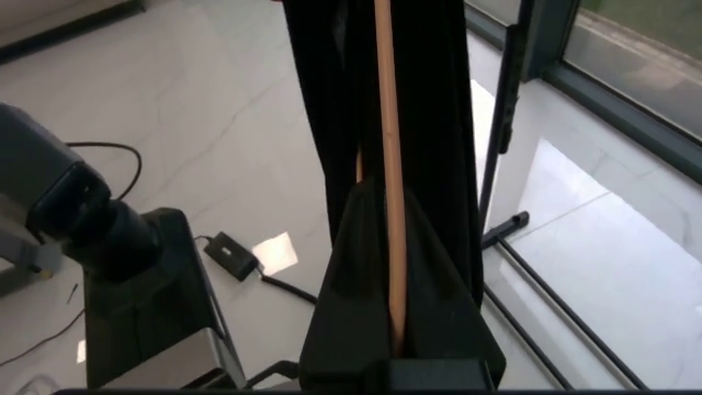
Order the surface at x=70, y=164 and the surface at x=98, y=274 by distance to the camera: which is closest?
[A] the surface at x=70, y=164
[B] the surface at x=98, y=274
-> [A] the surface at x=70, y=164
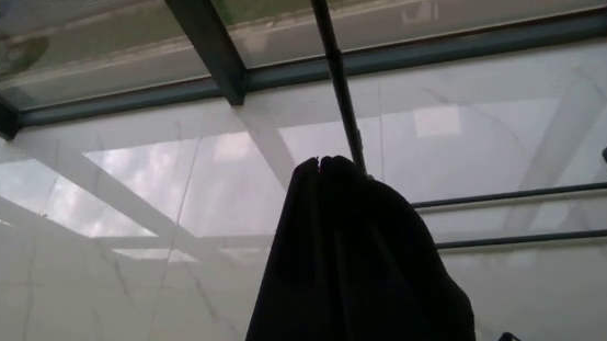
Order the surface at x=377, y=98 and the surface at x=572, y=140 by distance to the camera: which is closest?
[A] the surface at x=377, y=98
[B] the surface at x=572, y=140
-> [B] the surface at x=572, y=140
